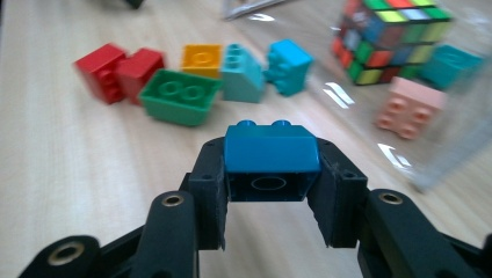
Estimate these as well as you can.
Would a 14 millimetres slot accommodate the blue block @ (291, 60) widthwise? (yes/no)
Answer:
No.
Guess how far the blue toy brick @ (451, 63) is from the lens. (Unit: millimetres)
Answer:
211 millimetres.
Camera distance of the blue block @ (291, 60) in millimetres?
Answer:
185 millimetres.
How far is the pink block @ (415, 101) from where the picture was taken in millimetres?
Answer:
164 millimetres.
